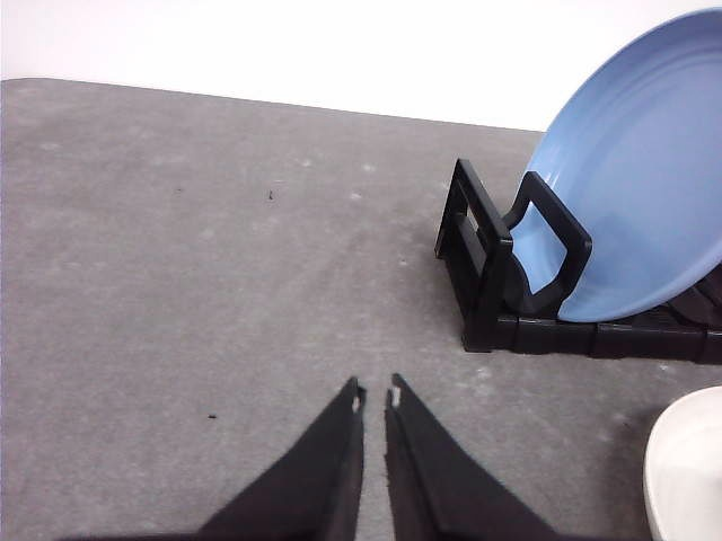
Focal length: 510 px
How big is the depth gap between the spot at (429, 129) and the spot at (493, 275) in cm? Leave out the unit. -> 39.6
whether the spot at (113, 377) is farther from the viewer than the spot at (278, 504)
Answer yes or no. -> yes
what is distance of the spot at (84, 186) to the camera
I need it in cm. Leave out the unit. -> 42.9
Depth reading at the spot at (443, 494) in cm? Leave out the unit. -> 7.7
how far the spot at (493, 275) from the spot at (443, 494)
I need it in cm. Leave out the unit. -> 22.3
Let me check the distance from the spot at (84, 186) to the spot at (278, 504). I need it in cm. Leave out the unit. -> 43.5
